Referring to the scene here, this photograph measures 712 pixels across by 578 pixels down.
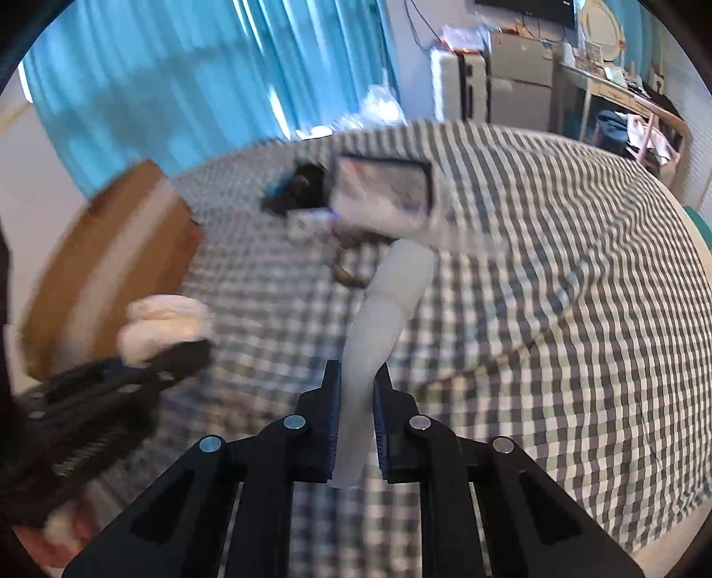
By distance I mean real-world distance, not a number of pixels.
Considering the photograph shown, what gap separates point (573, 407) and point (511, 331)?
83mm

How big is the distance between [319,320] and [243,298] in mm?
93

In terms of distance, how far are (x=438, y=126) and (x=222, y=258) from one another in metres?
0.335

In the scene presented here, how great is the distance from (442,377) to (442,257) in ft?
0.365

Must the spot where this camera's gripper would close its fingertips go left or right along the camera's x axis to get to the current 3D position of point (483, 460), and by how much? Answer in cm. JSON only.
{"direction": "right", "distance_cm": 3.4}

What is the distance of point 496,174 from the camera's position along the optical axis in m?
0.262

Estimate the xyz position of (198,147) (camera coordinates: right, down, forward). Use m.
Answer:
(-0.751, -0.722, 1.008)

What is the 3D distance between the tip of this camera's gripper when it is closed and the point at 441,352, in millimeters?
87

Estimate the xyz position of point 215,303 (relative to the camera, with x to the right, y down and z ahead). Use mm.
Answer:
(-152, 5, 270)

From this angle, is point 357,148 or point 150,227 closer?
point 150,227

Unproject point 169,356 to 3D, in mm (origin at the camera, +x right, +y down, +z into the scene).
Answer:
(-89, 28, 107)

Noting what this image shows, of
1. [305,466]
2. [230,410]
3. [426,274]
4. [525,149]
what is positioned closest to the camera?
[305,466]

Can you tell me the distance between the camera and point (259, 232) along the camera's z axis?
31.4 centimetres

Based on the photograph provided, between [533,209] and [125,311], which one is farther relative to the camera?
[533,209]

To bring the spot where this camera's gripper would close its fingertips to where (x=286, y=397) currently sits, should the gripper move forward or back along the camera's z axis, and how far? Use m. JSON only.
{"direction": "forward", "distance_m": 0.058}

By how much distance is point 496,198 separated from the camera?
25.3 cm

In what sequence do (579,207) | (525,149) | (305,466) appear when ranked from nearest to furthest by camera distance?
(305,466)
(579,207)
(525,149)

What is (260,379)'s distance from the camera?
8.32 inches

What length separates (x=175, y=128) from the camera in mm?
838

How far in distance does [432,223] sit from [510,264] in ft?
0.276

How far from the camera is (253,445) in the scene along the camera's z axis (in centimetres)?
6.2

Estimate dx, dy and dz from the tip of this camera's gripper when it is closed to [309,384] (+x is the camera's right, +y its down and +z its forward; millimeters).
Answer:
(-36, 29, 70)

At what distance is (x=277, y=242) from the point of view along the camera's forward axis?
0.979 ft

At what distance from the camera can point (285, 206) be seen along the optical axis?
0.998 ft

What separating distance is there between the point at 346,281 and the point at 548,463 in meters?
0.226

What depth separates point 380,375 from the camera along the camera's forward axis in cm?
10.6

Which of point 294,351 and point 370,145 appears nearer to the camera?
point 294,351
